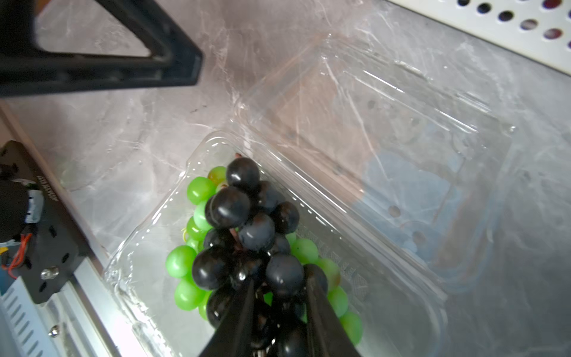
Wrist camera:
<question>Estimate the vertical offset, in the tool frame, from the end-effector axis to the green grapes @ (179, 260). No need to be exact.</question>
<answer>The gripper should go 3 cm down.</answer>
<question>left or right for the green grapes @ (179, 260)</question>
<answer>Left.</answer>
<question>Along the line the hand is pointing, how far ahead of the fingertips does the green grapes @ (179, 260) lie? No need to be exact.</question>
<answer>Close to 4 cm.</answer>
